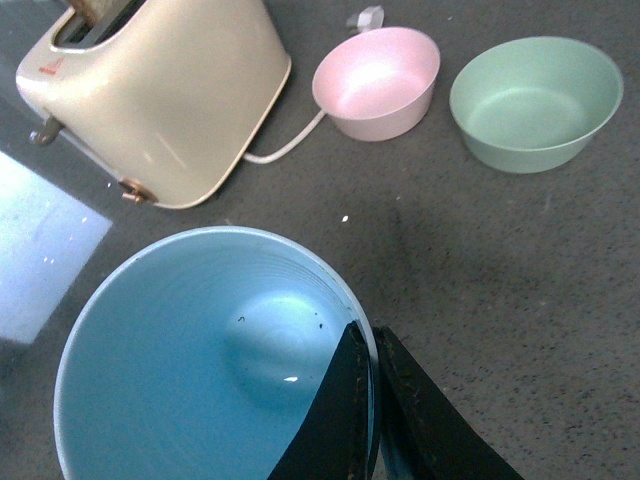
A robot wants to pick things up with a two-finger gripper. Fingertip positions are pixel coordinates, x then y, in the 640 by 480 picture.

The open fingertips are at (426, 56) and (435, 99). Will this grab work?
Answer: No

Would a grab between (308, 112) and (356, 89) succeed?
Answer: Yes

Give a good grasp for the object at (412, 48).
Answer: [[402, 92], [458, 61]]

